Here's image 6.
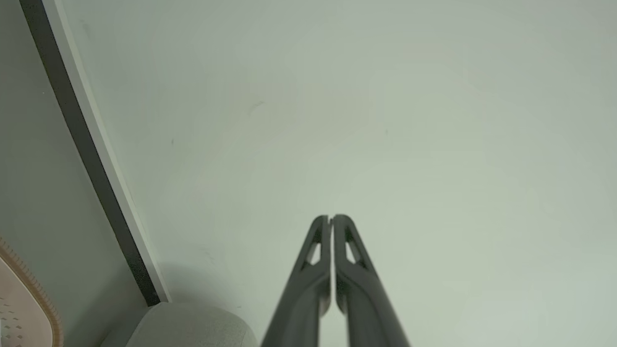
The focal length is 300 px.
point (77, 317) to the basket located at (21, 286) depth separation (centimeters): 24
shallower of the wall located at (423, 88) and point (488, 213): wall located at (423, 88)
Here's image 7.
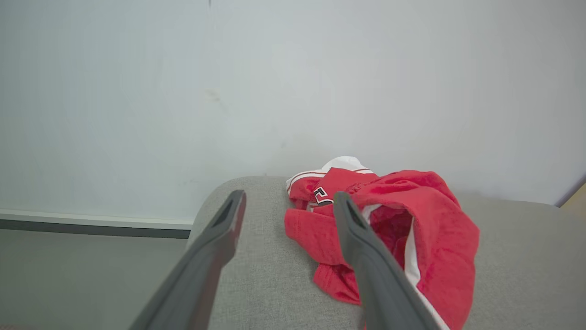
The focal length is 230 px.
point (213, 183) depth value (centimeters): 57
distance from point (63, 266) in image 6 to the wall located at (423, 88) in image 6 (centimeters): 75
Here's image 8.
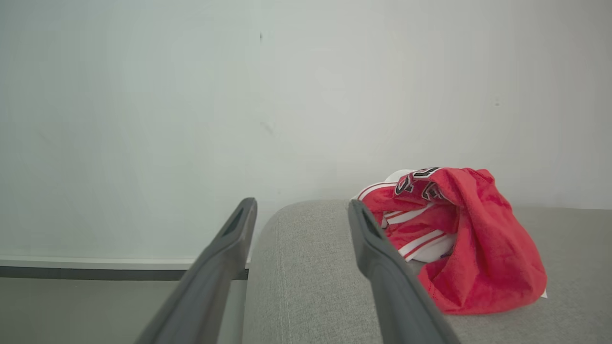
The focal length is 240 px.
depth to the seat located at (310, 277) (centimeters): 26
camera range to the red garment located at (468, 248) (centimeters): 21
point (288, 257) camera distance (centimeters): 30
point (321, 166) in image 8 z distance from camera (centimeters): 54
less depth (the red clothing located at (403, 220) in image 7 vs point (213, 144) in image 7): red clothing located at (403, 220) in image 7
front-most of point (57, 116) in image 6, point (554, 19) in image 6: point (554, 19) in image 6
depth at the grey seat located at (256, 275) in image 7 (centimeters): 25
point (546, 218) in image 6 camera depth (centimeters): 63
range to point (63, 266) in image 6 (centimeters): 58
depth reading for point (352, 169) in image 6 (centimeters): 61
